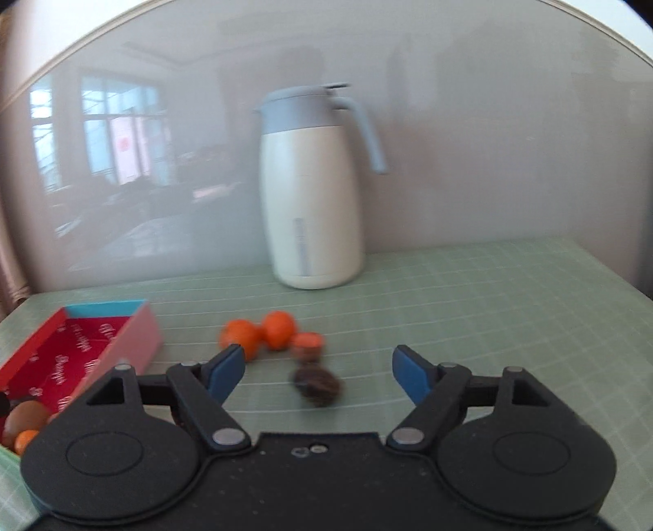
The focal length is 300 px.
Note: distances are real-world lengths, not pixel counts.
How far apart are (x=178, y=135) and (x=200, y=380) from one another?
1.562 ft

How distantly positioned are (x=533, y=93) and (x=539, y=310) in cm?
40.9

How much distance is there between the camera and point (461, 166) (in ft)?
1.46

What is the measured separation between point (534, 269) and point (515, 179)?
0.18 metres

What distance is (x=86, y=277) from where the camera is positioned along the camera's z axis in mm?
535

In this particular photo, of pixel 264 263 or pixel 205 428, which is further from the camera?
pixel 264 263

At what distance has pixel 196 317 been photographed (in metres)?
0.37

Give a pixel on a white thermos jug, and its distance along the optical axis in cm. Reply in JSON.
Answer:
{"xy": [312, 196], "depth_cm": 35.1}

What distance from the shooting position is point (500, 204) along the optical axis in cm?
46.8

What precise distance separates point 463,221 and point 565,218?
258mm

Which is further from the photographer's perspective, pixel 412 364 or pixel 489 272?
pixel 489 272

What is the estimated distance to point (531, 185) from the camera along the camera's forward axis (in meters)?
0.45

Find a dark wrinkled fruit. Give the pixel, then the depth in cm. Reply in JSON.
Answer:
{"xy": [318, 386], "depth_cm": 21.0}

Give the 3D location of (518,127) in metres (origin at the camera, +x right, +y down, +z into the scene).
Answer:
(0.355, -0.268, 0.408)

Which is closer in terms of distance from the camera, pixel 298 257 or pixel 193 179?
pixel 298 257

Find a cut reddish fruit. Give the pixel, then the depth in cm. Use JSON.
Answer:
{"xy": [307, 345], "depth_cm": 26.2}

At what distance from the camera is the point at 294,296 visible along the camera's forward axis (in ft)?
1.29

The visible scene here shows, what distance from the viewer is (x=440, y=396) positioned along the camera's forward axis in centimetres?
7.1

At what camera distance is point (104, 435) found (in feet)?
0.15

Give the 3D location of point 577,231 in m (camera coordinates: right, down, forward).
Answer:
(0.559, -0.100, 0.478)
